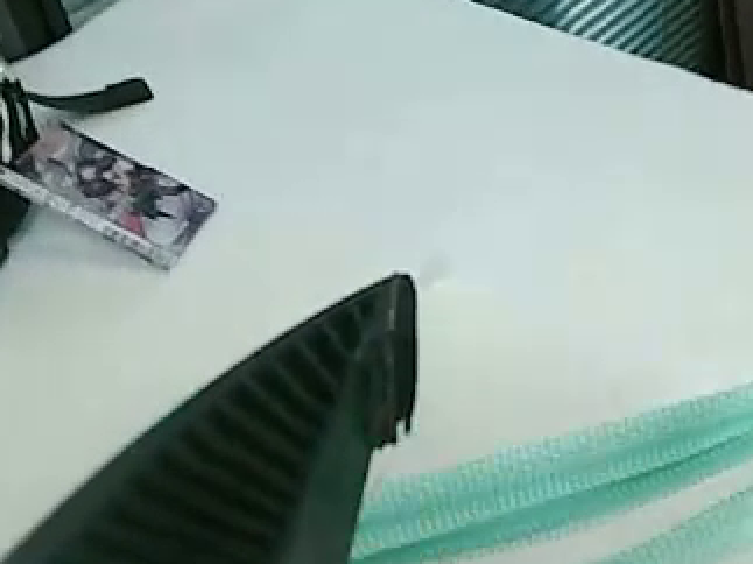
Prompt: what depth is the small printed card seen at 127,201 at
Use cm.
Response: 53.0 cm

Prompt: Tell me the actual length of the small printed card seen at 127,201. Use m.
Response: 0.099 m

